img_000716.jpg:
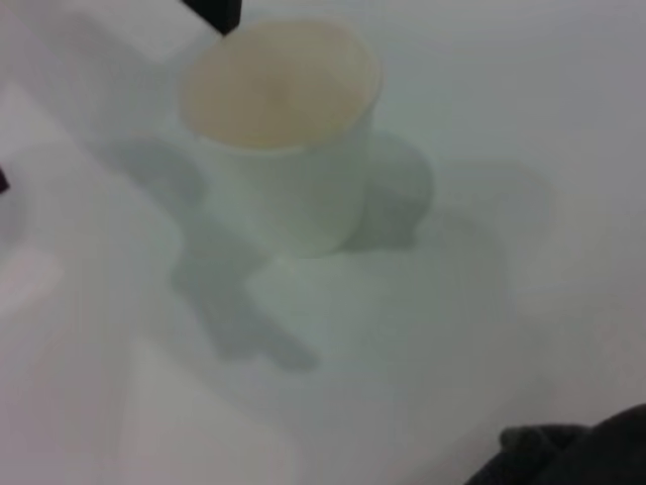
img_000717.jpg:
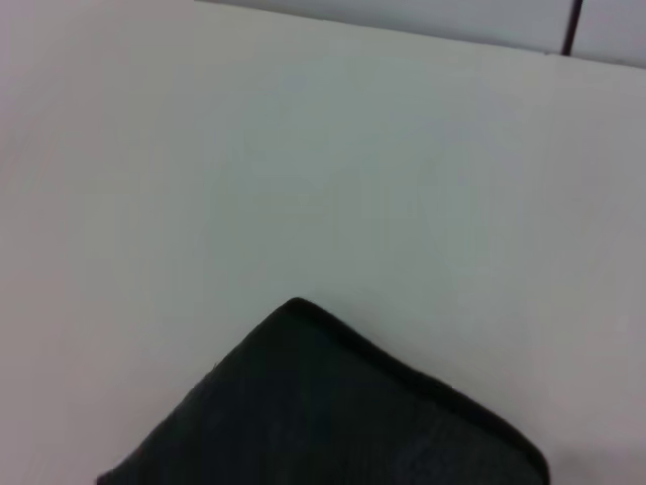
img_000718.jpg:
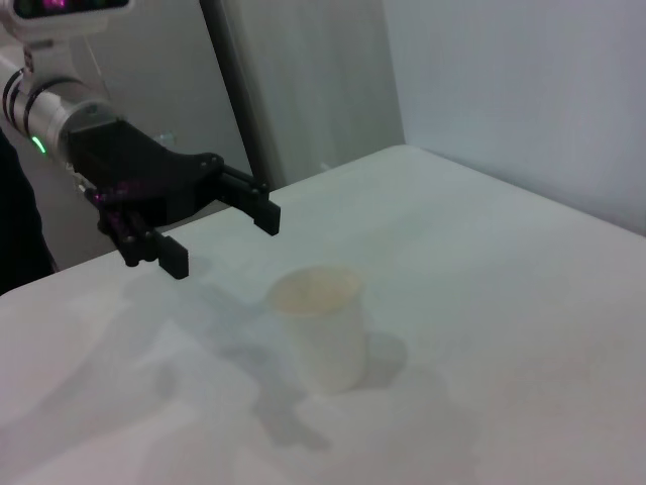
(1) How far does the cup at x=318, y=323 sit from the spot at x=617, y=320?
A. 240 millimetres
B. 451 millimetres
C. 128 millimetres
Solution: A.
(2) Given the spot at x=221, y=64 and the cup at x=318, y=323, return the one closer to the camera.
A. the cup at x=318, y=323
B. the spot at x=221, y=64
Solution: A.
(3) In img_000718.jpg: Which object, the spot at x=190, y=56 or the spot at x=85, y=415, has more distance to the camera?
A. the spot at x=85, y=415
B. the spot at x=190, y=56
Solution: B.
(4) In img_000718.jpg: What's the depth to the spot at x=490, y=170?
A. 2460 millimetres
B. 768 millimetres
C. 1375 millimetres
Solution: B.
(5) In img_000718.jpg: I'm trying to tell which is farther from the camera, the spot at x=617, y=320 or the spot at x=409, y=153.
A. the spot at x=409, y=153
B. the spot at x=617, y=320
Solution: A.
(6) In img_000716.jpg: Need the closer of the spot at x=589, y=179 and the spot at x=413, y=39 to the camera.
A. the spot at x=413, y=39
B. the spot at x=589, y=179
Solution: B.
